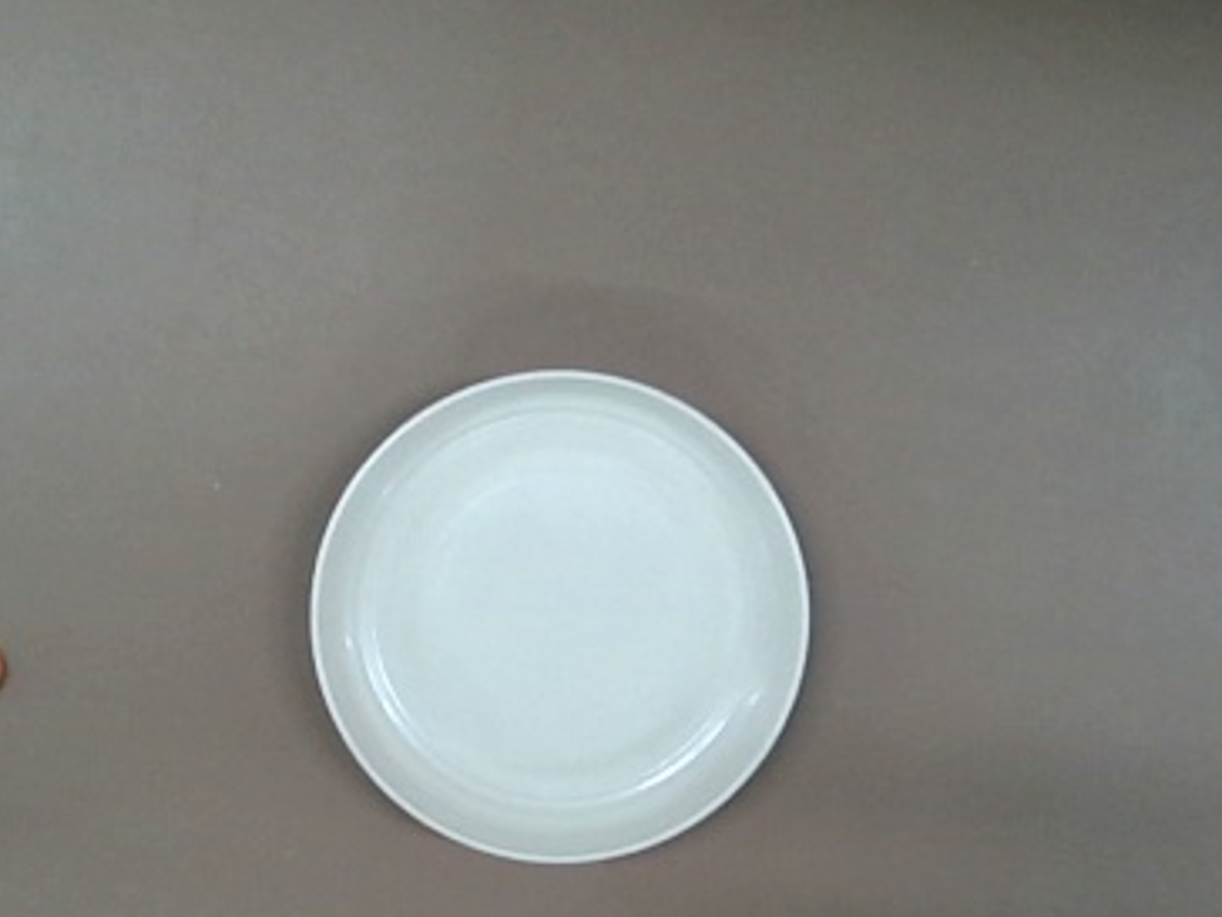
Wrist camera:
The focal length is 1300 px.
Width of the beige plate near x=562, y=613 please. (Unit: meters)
Approximately 0.200 m
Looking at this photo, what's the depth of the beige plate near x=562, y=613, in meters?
Approximately 0.538 m
